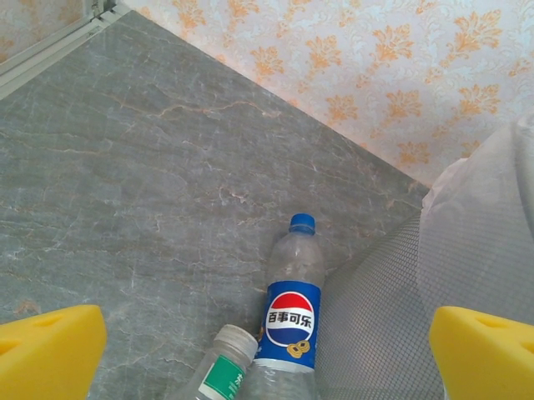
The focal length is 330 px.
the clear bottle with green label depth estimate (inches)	11
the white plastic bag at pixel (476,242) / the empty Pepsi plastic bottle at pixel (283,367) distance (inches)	8
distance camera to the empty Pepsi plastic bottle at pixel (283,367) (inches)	12
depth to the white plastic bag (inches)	7
